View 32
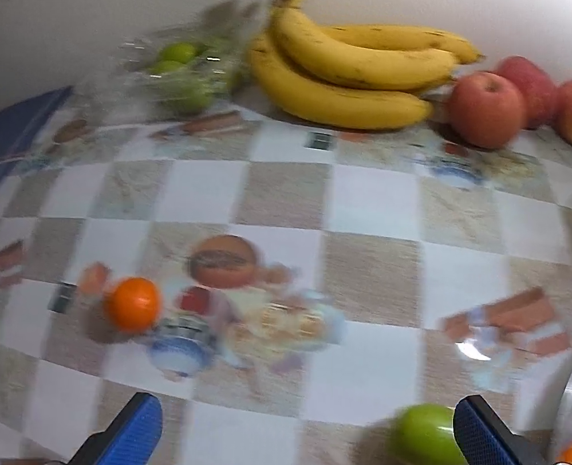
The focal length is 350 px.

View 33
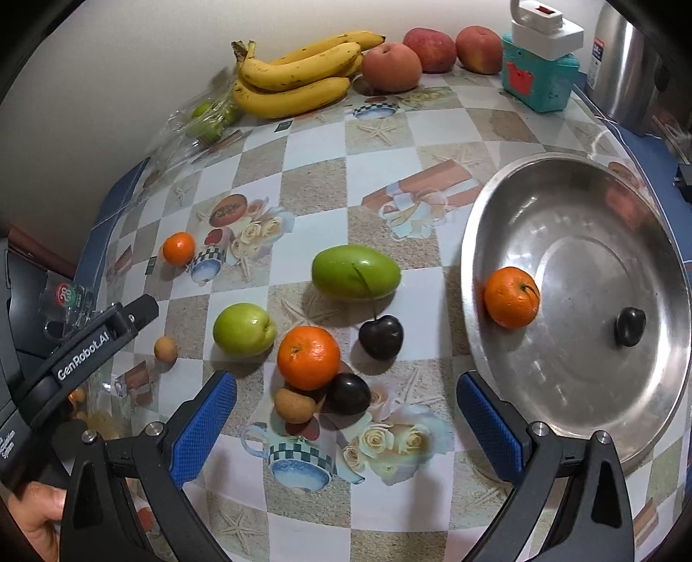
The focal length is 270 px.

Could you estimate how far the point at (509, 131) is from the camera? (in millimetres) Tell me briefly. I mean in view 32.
246 mm or so.
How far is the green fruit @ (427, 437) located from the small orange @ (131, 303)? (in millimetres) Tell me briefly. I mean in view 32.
I get 175 mm.
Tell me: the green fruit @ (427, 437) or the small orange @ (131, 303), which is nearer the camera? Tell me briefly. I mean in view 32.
I'd say the green fruit.
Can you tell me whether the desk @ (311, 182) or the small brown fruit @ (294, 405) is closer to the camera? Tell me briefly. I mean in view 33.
The small brown fruit is nearer the lens.
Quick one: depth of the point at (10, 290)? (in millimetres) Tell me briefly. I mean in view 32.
It's roughly 238 mm from the lens.
